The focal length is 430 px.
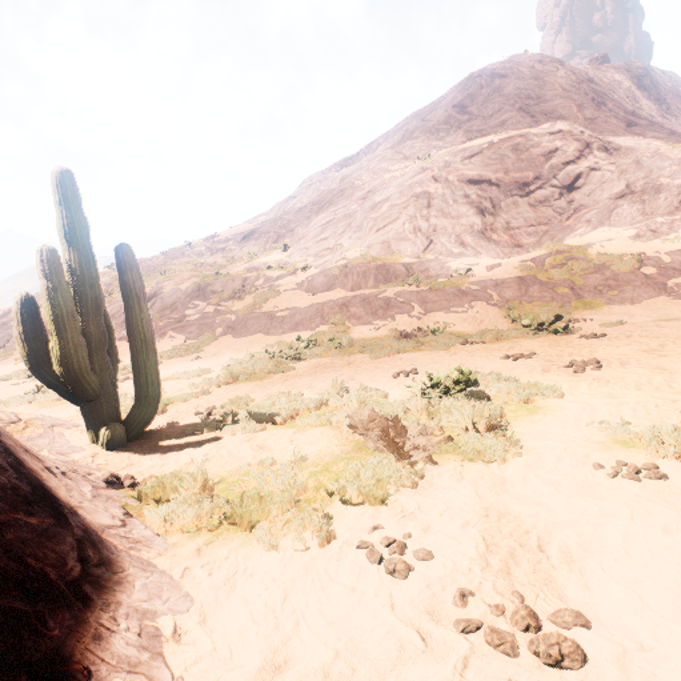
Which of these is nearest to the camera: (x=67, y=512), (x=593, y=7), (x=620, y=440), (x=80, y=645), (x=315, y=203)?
(x=80, y=645)

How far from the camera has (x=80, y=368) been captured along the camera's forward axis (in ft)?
19.0

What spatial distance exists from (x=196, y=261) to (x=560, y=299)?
2935cm

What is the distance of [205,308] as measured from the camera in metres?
24.2

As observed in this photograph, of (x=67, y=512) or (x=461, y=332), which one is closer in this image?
(x=67, y=512)

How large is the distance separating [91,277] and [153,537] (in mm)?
4289

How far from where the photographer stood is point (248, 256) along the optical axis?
111ft

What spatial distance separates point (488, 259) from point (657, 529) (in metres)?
19.6

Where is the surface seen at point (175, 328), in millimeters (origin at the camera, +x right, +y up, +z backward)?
(-8915, 627, -23232)

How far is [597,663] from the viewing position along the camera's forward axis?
193 centimetres

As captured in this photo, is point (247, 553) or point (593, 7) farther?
point (593, 7)

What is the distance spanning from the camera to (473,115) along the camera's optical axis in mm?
37439

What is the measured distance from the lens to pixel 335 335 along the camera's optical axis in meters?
16.3

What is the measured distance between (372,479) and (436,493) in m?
0.59

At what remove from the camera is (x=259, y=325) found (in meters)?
19.8

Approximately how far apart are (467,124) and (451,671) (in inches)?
1634

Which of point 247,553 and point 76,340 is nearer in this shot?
point 247,553

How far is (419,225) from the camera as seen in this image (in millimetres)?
23840

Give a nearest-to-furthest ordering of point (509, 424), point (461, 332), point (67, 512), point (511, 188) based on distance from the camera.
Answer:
point (67, 512) < point (509, 424) < point (461, 332) < point (511, 188)

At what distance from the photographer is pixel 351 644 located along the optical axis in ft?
7.52

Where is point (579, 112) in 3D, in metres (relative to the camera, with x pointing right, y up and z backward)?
(18.92, 18.04, -33.70)

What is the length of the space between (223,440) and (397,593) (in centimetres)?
394

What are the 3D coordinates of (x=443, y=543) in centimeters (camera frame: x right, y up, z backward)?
(73, -144, -299)
